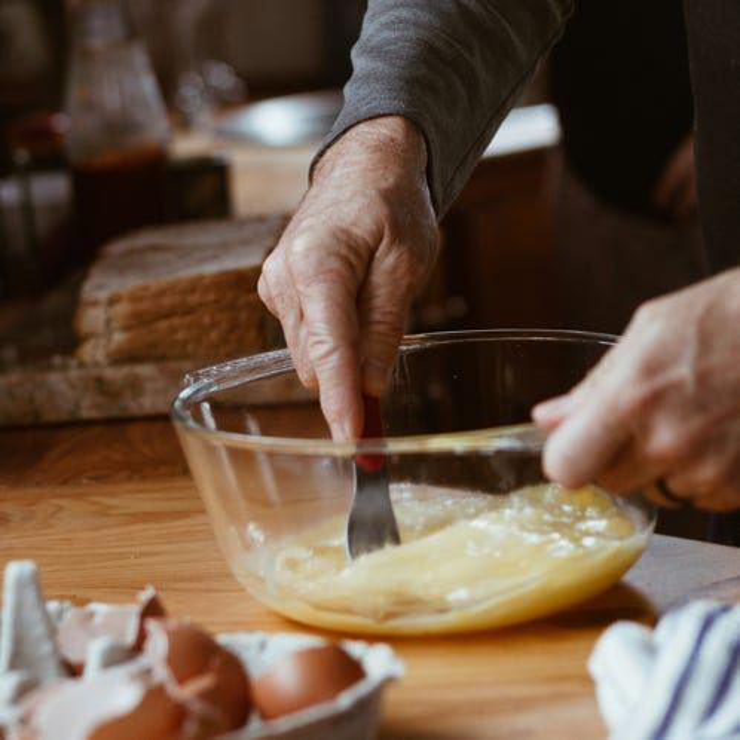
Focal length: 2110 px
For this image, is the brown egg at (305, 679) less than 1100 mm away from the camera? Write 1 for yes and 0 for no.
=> 1
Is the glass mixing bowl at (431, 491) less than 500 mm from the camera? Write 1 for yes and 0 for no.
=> 0
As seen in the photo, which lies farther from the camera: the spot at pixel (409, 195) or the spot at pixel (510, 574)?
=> the spot at pixel (409, 195)
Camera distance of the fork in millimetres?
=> 1063 mm
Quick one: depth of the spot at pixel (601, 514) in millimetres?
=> 1064 mm
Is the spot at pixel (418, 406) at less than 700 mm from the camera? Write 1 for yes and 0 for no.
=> 0
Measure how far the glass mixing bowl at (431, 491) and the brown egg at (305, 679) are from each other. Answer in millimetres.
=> 217 mm
